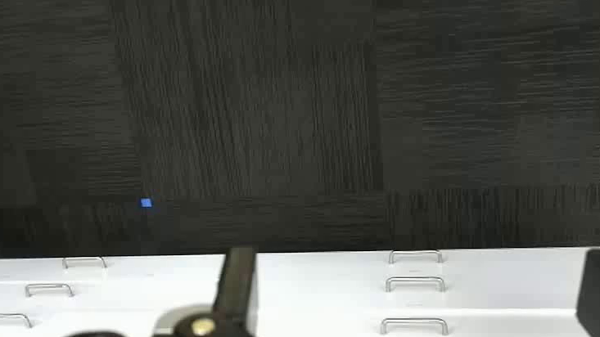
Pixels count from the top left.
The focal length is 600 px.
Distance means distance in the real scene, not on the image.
Work out how far the spot at (53,73) is from the spot at (125,288). No need to be exact.
2 feet.
What's the 3D distance the spot at (356,183) to the spot at (294,82)? No need to be exact.
1 foot.
I want to know how far the spot at (313,294) is from the spot at (514,200). No need to be exact.
2 feet.
